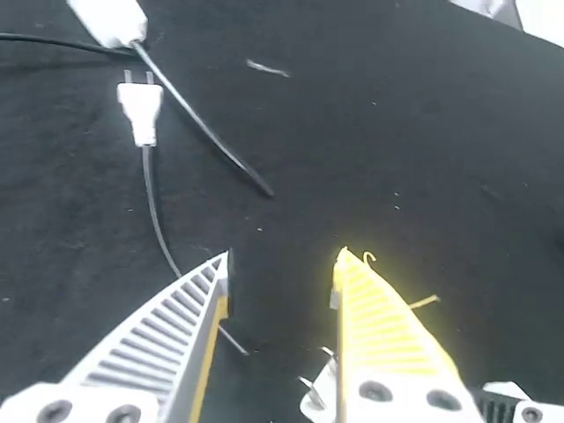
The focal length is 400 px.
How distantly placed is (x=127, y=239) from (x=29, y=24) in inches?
6.05

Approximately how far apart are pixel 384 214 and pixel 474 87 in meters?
0.173

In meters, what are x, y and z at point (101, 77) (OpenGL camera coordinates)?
(-0.101, 0.076, -0.239)

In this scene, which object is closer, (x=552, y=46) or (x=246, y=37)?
(x=246, y=37)

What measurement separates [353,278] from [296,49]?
0.784ft

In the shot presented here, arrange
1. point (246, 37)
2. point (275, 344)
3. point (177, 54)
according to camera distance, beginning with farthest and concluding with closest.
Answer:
point (246, 37) > point (177, 54) > point (275, 344)

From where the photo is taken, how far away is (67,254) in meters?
0.186

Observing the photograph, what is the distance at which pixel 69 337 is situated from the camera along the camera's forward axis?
171mm

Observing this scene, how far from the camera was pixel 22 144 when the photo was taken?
205 mm

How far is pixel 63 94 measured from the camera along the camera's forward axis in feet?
0.739

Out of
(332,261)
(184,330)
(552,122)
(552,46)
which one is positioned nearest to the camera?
(184,330)

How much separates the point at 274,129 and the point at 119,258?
126 millimetres

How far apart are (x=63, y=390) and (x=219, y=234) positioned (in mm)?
144

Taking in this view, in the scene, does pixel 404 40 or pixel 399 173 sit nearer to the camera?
pixel 399 173

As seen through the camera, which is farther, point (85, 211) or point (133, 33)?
point (133, 33)

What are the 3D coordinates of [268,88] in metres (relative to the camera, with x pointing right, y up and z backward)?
(-0.002, 0.081, -0.276)

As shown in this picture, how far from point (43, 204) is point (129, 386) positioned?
147 millimetres

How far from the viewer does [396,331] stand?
0.092 meters

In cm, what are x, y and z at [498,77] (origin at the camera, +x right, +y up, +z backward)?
(20.3, 11.4, -36.0)

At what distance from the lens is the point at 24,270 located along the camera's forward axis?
178 millimetres

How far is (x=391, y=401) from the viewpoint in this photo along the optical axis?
75 mm

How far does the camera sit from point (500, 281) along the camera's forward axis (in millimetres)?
252

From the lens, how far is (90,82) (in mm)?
234
